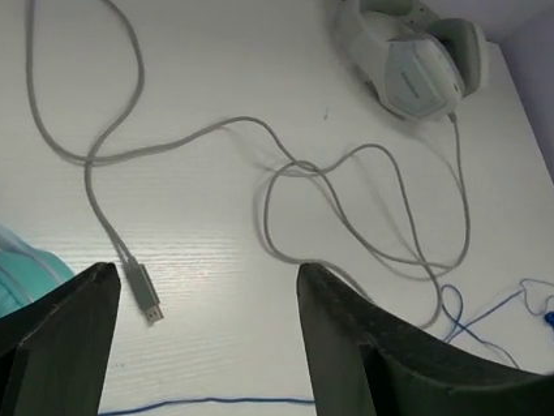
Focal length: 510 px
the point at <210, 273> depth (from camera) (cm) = 45
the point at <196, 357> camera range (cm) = 41
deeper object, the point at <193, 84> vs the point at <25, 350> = point at <193, 84>
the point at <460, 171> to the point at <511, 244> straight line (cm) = 12
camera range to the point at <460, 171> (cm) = 72
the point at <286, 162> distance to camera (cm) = 55
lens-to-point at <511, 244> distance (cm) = 73
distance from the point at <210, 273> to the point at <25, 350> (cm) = 37
